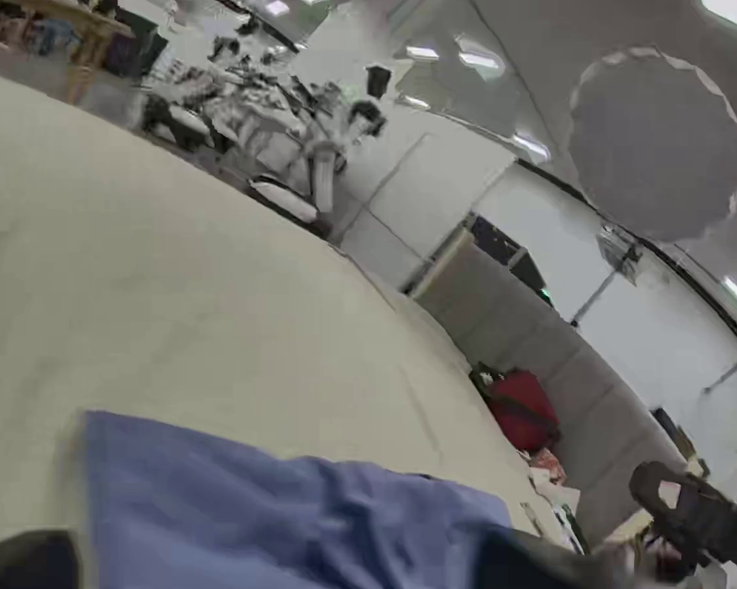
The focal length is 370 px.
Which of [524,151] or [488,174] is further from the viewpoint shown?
[524,151]

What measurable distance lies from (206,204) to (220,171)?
310.0 cm

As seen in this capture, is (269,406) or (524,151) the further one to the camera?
(524,151)

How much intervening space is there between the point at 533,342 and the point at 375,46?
19.175ft

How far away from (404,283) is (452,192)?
2.905ft

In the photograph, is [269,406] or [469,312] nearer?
[269,406]

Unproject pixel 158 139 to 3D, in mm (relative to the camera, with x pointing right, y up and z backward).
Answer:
(-1876, 1571, -2990)

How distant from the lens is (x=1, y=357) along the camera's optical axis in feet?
0.44

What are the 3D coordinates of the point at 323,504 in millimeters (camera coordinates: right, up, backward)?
(-25, -141, -223)

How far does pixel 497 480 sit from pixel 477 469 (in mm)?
78

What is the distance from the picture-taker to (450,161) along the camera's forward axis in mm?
3227

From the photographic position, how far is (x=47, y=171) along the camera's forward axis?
1.101 ft

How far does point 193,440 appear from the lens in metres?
0.19

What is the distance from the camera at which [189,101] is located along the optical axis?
10.289ft

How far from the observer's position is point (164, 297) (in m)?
0.31

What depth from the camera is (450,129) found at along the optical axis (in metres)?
3.34

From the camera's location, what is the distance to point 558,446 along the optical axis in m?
0.97

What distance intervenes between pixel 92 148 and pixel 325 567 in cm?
70.7

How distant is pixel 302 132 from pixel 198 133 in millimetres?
1053

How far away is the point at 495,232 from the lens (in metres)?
4.55

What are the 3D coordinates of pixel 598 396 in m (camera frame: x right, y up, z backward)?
(0.692, -0.259, -0.960)

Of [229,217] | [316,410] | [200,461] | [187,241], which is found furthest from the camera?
[229,217]

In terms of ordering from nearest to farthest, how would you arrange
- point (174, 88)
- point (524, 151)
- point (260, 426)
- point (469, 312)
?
point (260, 426) < point (469, 312) < point (174, 88) < point (524, 151)
